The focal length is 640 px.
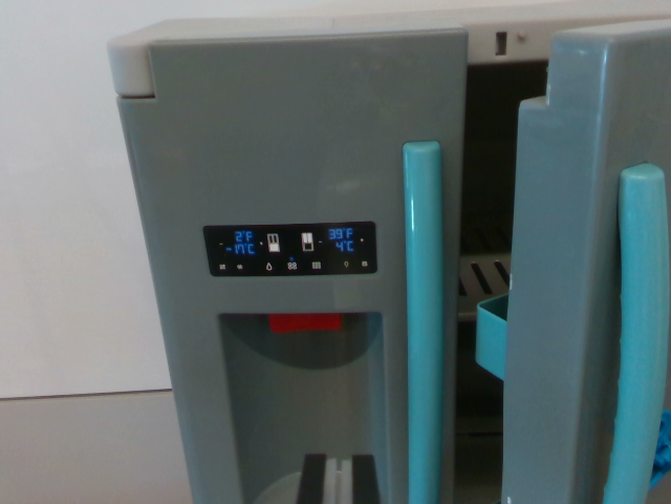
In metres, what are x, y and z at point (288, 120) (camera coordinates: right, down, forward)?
(-0.024, -0.065, 0.300)

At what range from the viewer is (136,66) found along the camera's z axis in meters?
0.294

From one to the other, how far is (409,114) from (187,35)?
111mm

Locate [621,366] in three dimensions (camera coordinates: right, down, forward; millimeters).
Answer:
(117, 45, 270)

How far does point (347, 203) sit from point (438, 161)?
4.9cm

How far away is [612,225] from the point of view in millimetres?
252

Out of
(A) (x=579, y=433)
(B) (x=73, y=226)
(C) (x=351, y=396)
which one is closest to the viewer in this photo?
(A) (x=579, y=433)

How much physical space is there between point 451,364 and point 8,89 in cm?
50.5

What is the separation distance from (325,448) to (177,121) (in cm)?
22.8

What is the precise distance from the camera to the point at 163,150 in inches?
12.08

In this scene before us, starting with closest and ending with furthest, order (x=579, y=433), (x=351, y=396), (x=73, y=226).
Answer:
(x=579, y=433)
(x=351, y=396)
(x=73, y=226)

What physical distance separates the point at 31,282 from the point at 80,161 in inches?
6.04

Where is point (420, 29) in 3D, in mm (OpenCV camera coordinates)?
(36, -102, 287)

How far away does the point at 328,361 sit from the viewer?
1.266ft

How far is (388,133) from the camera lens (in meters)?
0.303

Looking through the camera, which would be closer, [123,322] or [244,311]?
[244,311]

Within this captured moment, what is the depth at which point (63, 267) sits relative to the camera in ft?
2.254

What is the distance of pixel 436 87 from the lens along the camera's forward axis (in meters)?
0.295

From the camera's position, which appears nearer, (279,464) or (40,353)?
(279,464)

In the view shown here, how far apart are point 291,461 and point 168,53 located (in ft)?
0.849

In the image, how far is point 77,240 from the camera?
67.5 cm

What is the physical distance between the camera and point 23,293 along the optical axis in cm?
70.0
